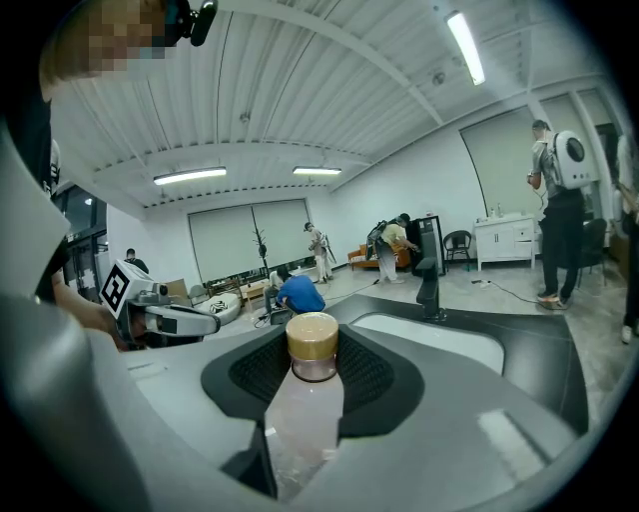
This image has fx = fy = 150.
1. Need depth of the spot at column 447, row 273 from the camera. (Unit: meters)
~2.169 m
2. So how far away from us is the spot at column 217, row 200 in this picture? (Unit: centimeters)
~340.1 cm
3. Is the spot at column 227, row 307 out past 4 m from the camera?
No
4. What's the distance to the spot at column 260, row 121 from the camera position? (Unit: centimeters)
~159.3 cm
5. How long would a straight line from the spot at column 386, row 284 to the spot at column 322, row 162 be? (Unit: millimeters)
~2926 mm
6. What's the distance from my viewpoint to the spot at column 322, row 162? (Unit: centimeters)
~314.0 cm
